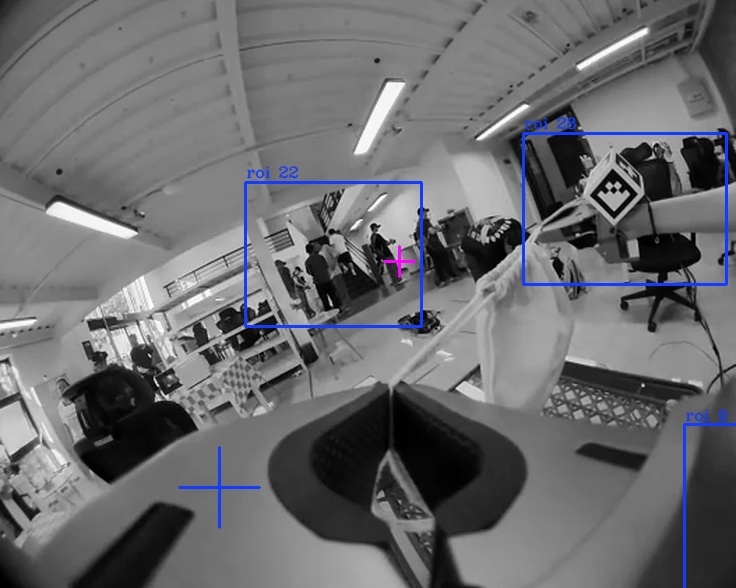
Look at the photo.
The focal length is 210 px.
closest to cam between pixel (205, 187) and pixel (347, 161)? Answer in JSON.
{"estimate": "pixel (205, 187)"}
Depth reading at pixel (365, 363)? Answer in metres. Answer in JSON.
{"estimate_m": 2.60}
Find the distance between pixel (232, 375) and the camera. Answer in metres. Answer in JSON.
{"estimate_m": 1.86}
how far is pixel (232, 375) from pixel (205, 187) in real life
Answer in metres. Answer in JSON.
{"estimate_m": 2.32}
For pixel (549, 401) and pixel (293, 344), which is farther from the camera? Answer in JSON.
{"estimate": "pixel (293, 344)"}
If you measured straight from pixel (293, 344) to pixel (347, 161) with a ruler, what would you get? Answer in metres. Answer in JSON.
{"estimate_m": 3.17}
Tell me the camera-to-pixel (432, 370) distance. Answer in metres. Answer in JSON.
{"estimate_m": 1.90}
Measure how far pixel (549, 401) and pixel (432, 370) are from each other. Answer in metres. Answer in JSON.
{"estimate_m": 1.60}
